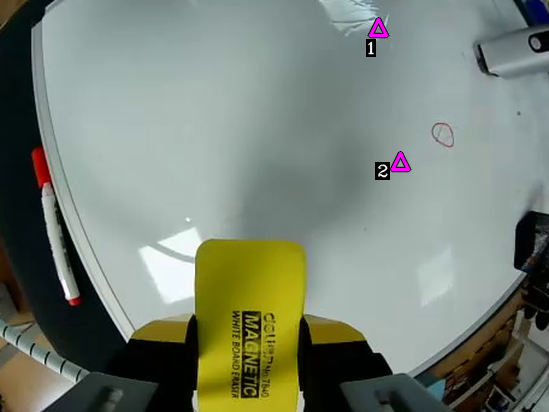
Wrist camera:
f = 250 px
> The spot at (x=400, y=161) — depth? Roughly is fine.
20 cm
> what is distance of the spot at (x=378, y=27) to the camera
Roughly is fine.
18 cm
